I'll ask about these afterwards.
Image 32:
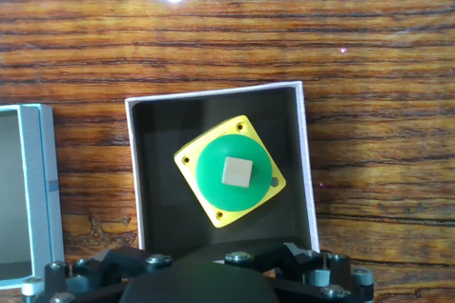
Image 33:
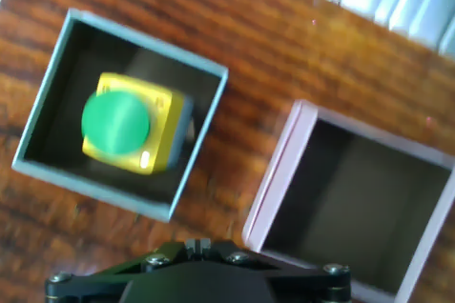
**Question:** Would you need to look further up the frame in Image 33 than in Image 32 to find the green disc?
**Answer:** yes

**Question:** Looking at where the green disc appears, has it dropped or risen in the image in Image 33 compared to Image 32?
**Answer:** risen

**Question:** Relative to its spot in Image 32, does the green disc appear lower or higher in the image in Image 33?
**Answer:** higher

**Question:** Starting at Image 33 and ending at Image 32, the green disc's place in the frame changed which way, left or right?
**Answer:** right

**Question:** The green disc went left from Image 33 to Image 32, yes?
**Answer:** no

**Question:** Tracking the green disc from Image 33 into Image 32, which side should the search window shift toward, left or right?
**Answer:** right

